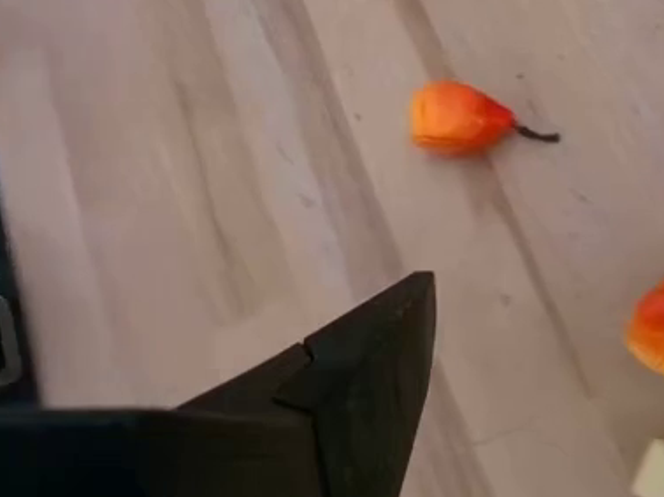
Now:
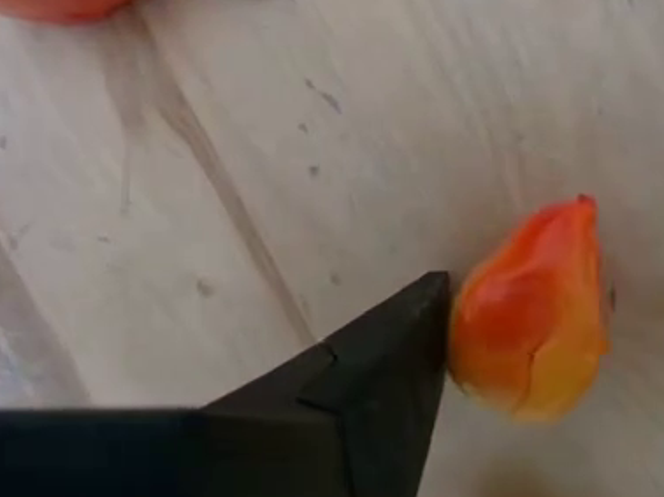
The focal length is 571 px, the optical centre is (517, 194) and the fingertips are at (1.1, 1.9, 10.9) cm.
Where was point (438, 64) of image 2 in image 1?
[643, 180]
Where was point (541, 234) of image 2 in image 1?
out of view
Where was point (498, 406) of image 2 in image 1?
[652, 360]
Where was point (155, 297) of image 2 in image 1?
[478, 303]
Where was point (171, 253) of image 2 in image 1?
[489, 279]
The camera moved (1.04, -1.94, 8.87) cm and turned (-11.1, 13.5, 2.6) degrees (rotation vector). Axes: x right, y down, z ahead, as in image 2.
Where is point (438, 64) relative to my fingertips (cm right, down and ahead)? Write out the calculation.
Match in image 1: (643, 180)
Lens distortion: small
Corrected for the turn = (643, 180) rotated by (11.1, -13.5, -2.6) degrees = (504, 66)
Parallax in x = 504 - 438 = 66 px
Pixels from centre = 504 - 517 = -13 px
Depth = (focal length × move right - pixels from centre × move ahead) / parallax = (571 × 1.04 - (-13) × 8.87) / 66 = (593.84 - (-115.31)) / 66 = 709.15 / 66 = 10.7 cm
Right of the camera = (x - centre x) × depth / focal length = (438 - 517) × 10.7 / 571 = -1.5 cm
Down from the camera = (y - centre y) × depth / focal length = (64 - 194) × 10.7 / 571 = -2.4 cm
Offset = (right, down, depth) - fingertips = (-1.5, -2.4, 10.7) - (1.1, 1.9, 10.9) = (-2.6, -4.3, -0.2) cm
Between the fingers? no
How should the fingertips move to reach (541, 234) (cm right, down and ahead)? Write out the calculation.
Match in image 1: out of view, so can't triangulate
Estimated depth ≈ 9.1 cm
Right of the camera = (x - centre x) × depth / focal length = (541 - 517) × 9.1 / 571 = 0.4 cm
Down from the camera = (y - centre y) × depth / focal length = (234 - 194) × 9.1 / 571 = 0.6 cm
Offset = (right, down, depth) - fingertips = (0.4, 0.6, 9.1) - (1.1, 1.9, 10.9) = (-0.7, -1.3, -1.8) cm
Between the fingers? maybe
